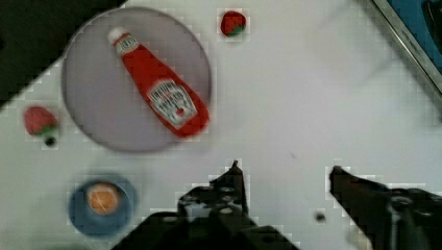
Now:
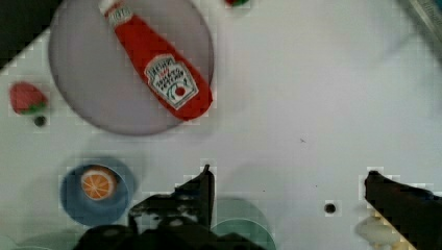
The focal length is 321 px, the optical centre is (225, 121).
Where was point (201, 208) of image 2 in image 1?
on the gripper
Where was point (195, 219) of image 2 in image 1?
on the gripper
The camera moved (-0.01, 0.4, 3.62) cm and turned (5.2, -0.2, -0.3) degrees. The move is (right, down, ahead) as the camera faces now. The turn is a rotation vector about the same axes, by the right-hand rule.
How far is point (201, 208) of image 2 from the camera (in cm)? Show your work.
Match in image 1: it moves with the camera, so can't triangulate
Depth ≈ 11.3 cm
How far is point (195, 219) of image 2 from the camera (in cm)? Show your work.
Match in image 1: it moves with the camera, so can't triangulate
Depth ≈ 10.6 cm
